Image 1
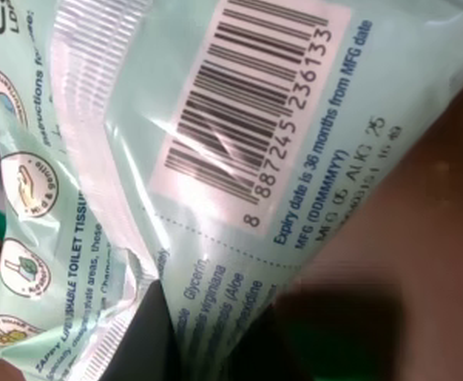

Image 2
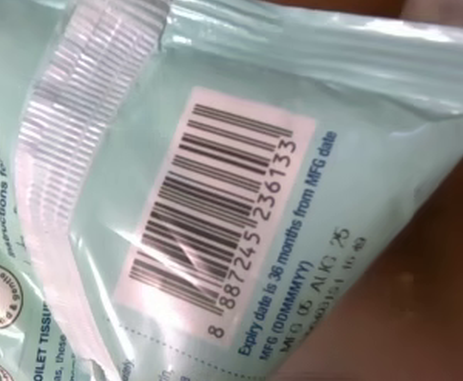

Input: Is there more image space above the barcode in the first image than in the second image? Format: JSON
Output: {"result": "no"}
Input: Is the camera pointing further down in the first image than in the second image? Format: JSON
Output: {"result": "yes"}
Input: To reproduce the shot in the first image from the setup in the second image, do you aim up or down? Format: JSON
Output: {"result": "down"}
